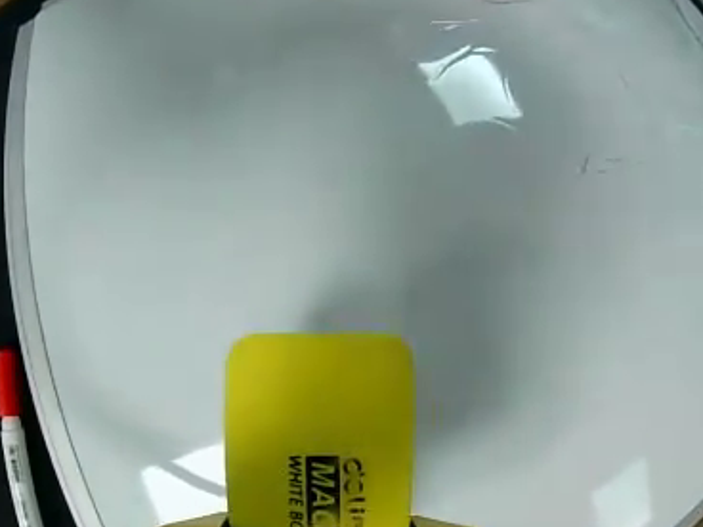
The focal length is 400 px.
**camera to the eraser at pixel (321, 491) distance pls
A rough figure will do.**
8 cm

**The spot at pixel (213, 394) or the spot at pixel (551, 317): which one is farther away from the camera?**
the spot at pixel (551, 317)

**Range to the spot at pixel (339, 172)? A rough figure will do.**
20 cm

**Please estimate how far the eraser at pixel (321, 491) lies from the marker at pixel (14, 463). A rough figure will do.**
19 cm

**Kindly provide the distance between the spot at pixel (117, 333) and the spot at pixel (23, 522). A rough figure will do.**
13 cm

**What's the range from the camera to the spot at pixel (117, 333)? A rough figure will do.**
17 cm

